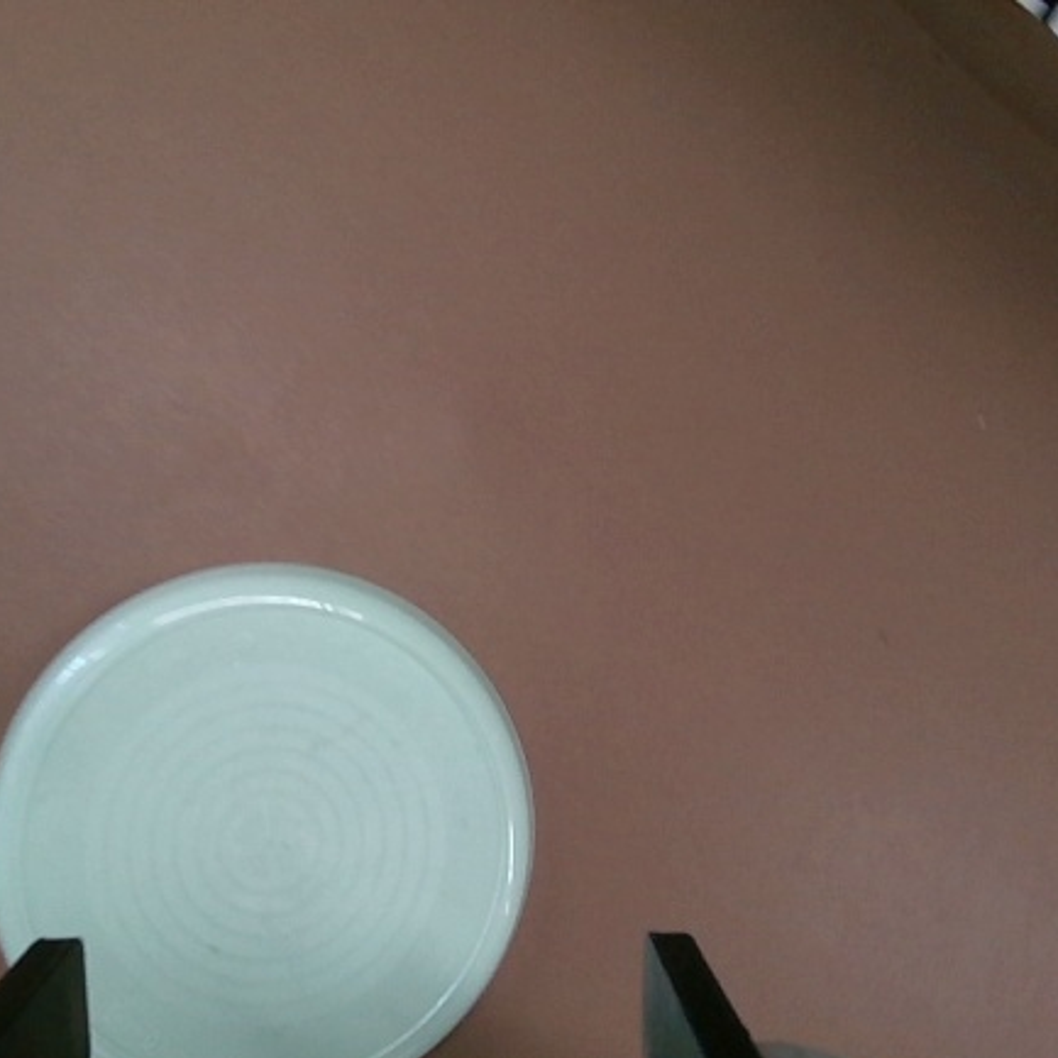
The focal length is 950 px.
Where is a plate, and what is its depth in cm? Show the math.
Location: (262, 792)
Edge pixels: (93, 624), (429, 1046)
Size in pixels = √((429 - 93)² + (1046 - 624)²) = 539 px
Real size ≈ 17.3 cm
Depth = focal length · real size / size in pixels = 950 · 17.3 / 539 = 30.5 cm
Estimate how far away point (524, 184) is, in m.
0.354
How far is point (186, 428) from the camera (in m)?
0.325
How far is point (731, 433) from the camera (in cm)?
35.6
